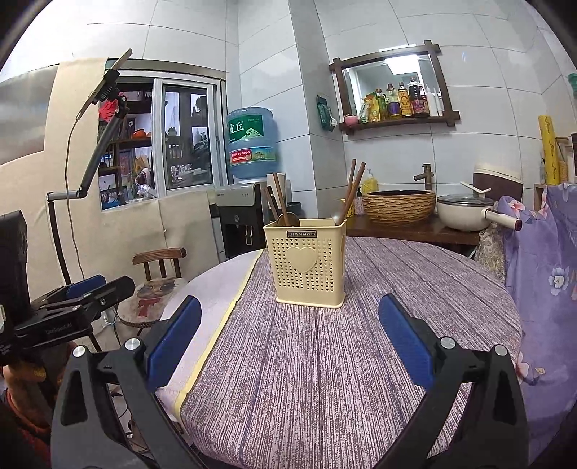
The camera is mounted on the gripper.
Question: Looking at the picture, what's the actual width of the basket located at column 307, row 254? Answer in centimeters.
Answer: Approximately 13.1 cm.

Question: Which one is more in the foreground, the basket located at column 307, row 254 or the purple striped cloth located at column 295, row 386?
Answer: The purple striped cloth.

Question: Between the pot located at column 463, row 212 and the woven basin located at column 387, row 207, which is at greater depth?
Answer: It would be the woven basin.

